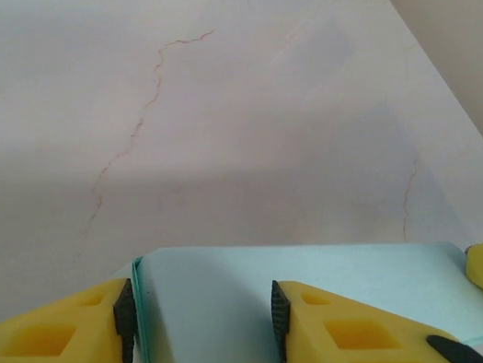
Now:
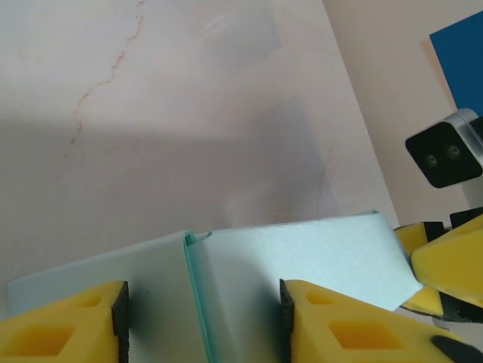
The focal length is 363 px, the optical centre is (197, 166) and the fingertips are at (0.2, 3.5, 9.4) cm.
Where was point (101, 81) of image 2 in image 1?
[120, 153]
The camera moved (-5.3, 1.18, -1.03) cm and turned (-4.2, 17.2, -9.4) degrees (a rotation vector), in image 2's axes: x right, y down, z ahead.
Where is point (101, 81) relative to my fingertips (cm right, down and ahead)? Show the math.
In image 1: (120, 153)
Lens distortion: small
With the camera's turn undone = (120, 153) rotated by (4.2, -17.2, 9.4) degrees = (0, 99)
Disparity in x = 0 - 101 = -101 px
Pixels from centre = 0 - 197 = -197 px
Depth = (focal length × move right - pixels from centre × move ahead) / disparity = (363 × (-5.3) - (-197) × (-1.03)) / (-101) = (-1923.9 - 202.91) / (-101) = -2126.81 / (-101) = 21.1 cm
Right of the camera = (x - centre x) × depth / focal length = (101 - 197) × 21.1 / 363 = -5.6 cm
Down from the camera = (y - centre y) × depth / focal length = (81 - 166) × 21.1 / 363 = -4.9 cm
Offset = (right, down, depth) - fingertips = (-5.6, -4.9, 21.1) - (0.2, 3.5, 9.4) = (-5.8, -8.4, 11.7) cm
Between the fingers? no
